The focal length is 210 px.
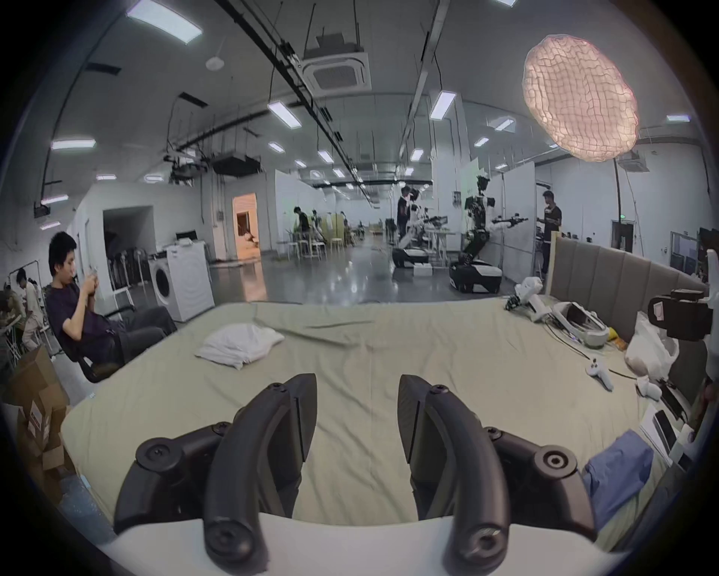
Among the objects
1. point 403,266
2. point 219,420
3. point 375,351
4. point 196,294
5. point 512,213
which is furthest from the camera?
point 403,266

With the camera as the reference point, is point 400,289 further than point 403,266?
No

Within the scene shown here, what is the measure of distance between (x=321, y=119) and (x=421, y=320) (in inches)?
253.22

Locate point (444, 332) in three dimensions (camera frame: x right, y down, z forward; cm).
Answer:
(30.4, 15.7, 71.5)

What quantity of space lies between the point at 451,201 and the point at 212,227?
24.905 ft

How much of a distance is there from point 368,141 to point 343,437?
8.286m

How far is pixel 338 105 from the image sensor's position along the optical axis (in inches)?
194.29

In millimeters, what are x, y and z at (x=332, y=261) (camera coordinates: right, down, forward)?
(-665, -650, 5027)

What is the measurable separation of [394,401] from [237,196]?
26.404 ft

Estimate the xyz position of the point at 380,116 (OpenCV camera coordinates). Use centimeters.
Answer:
(65.8, -550.5, 533.5)

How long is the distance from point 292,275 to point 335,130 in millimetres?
5650

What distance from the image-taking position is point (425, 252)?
3.958 m

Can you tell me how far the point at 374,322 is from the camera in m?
0.829

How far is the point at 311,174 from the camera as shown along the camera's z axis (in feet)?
22.610

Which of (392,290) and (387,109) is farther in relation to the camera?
(387,109)

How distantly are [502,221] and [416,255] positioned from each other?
1.823m

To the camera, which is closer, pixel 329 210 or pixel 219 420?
pixel 219 420

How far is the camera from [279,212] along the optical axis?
6.410 metres

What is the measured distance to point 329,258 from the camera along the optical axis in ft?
17.545

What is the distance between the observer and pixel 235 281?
12.387ft

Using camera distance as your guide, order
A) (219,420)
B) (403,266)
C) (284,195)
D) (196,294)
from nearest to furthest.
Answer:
(219,420), (196,294), (403,266), (284,195)

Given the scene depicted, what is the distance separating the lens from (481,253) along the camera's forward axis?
3.986m

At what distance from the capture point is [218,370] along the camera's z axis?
515 millimetres
